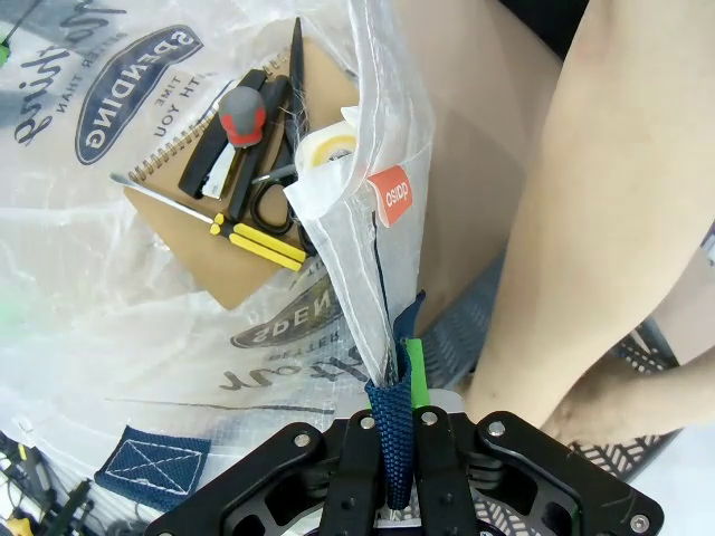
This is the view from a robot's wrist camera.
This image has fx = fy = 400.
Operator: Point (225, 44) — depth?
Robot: 324 mm
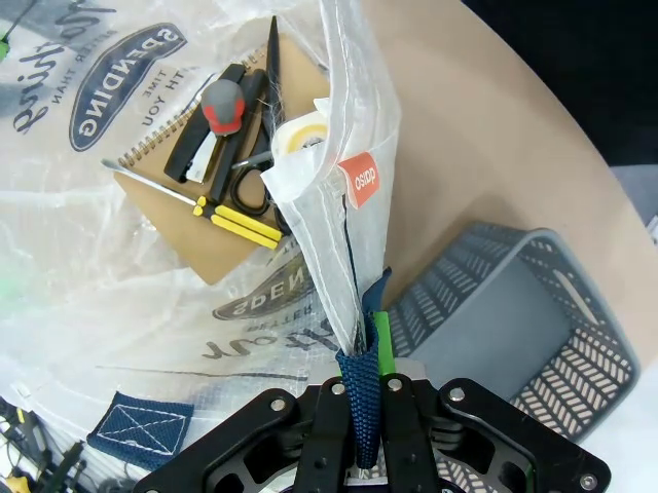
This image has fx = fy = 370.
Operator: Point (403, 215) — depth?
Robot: 364 mm
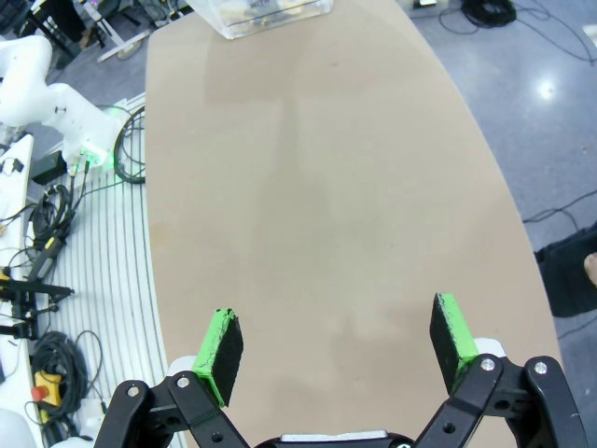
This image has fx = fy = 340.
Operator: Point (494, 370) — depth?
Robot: 77 mm
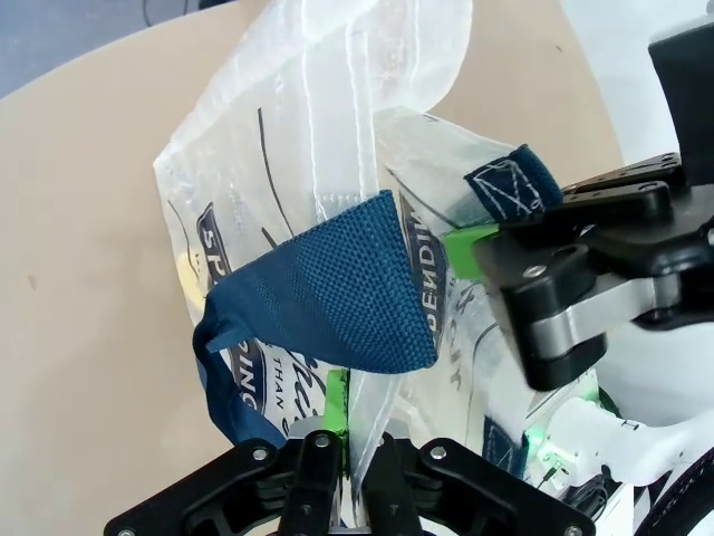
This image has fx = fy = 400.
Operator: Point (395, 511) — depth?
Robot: 74 mm
